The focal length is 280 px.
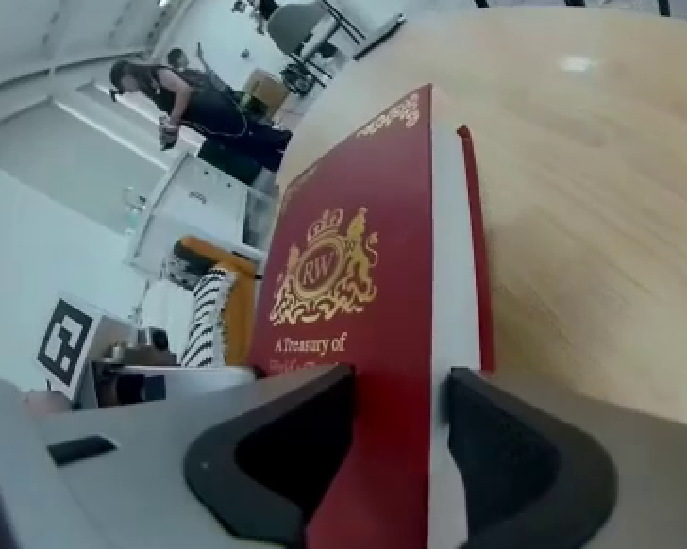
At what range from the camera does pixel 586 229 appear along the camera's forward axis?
0.131 m

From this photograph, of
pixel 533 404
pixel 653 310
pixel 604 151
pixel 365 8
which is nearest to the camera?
pixel 533 404

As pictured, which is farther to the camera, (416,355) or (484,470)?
(416,355)

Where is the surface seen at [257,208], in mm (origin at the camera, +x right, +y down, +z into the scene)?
(-780, -573, 2526)

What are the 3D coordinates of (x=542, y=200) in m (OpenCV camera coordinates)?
(0.135, -0.048, 0.159)

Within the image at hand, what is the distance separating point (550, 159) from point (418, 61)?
334 mm

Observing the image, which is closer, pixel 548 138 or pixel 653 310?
pixel 653 310

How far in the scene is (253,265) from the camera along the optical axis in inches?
59.12

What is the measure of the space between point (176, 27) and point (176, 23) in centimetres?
6.8

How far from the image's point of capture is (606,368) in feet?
0.350

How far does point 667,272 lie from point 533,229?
8.8cm

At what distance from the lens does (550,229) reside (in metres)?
0.151

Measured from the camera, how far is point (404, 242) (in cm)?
11.1

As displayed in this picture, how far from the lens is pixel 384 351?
0.108 m

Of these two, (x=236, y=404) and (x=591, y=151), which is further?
(x=591, y=151)

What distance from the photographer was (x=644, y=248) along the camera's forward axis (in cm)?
10.1

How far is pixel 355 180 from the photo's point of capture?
0.456 ft

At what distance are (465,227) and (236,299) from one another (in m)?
1.228

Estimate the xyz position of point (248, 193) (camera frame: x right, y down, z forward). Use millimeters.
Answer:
(-878, -709, 2520)

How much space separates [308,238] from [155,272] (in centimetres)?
205.9

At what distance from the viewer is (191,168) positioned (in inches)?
82.12

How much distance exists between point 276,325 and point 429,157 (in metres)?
0.120

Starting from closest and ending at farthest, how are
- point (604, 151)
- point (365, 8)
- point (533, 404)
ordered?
point (533, 404) → point (604, 151) → point (365, 8)
